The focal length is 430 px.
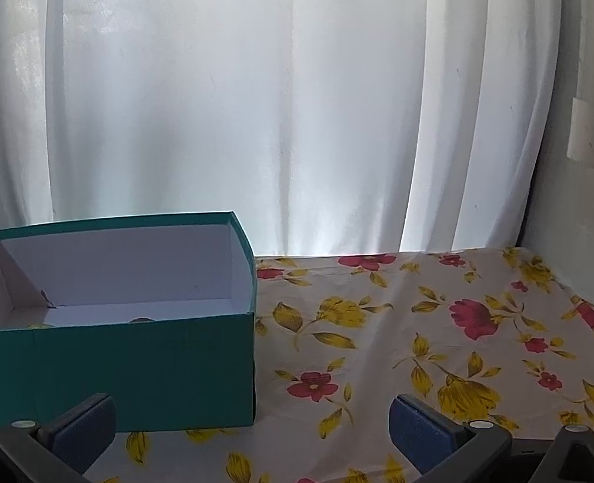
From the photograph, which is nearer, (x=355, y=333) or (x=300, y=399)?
(x=300, y=399)

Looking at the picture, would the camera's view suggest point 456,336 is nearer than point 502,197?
Yes

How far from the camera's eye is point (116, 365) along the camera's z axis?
0.282m

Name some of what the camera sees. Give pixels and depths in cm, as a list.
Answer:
- box [92, 369]: 27.9 cm

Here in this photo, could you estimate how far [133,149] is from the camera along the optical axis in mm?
512

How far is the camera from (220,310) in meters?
0.485

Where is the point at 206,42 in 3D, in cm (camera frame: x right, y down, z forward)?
(-10.1, -23.8, 47.7)

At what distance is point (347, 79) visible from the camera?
52.2 cm

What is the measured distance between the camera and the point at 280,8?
47.2 centimetres

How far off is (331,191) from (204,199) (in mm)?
169

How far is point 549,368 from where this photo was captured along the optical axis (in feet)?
1.365

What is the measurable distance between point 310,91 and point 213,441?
41.1 cm

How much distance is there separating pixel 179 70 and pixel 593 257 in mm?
611

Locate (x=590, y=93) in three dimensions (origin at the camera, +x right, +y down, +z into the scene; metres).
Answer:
(0.373, -0.197, 0.442)

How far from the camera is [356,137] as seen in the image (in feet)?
1.837

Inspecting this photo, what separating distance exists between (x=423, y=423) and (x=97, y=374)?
255 millimetres

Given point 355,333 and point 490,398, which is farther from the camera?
point 355,333

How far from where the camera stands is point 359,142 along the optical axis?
56.2cm
